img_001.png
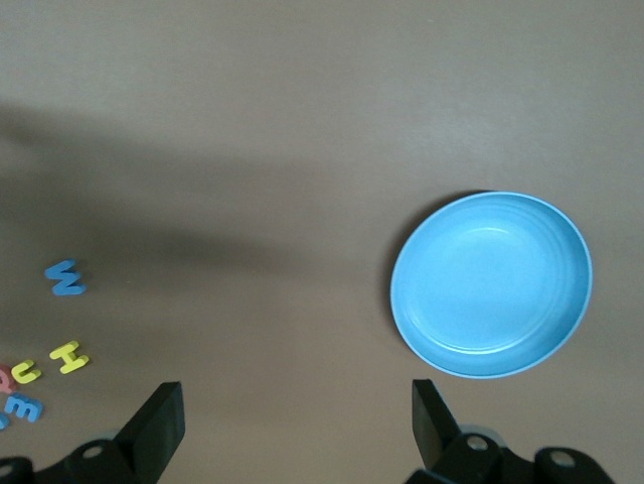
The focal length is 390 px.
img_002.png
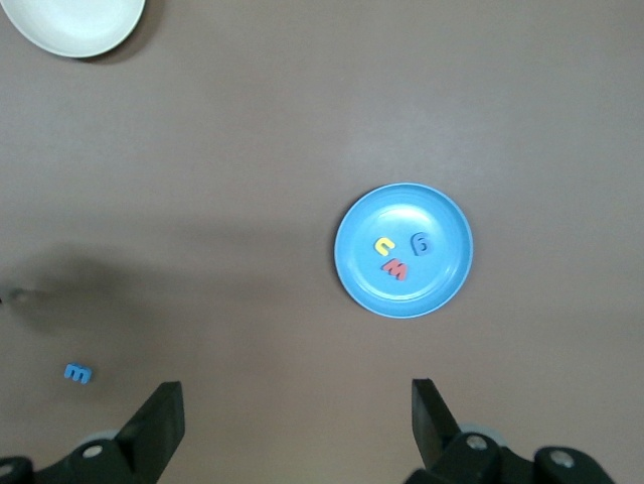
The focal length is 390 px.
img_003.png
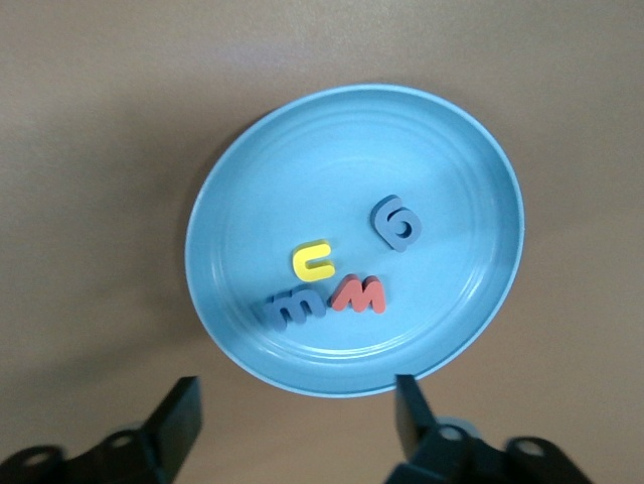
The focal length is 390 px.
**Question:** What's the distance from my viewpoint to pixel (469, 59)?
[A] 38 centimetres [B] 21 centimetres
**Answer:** B

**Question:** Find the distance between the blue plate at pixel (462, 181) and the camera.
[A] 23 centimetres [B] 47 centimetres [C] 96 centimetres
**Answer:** A

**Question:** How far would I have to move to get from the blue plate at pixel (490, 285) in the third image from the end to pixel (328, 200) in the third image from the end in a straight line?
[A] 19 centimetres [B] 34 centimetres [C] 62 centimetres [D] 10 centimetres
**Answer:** A

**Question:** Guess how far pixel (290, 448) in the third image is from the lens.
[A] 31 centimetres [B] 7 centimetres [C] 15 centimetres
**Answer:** A

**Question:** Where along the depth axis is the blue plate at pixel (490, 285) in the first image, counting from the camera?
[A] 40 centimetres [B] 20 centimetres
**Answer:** A

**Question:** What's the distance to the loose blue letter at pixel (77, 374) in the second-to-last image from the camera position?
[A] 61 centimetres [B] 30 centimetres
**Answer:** A

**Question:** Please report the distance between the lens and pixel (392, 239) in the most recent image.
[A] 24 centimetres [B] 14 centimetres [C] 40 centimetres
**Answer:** A

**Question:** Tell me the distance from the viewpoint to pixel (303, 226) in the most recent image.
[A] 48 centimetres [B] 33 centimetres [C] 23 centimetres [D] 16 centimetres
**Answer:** C

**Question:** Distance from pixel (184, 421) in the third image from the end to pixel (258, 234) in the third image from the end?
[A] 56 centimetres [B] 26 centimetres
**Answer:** B

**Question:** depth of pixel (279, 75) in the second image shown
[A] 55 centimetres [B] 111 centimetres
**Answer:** A

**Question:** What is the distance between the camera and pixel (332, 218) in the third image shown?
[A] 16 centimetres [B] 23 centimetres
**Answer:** B

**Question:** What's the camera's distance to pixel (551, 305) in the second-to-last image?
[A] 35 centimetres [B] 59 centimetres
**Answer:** B

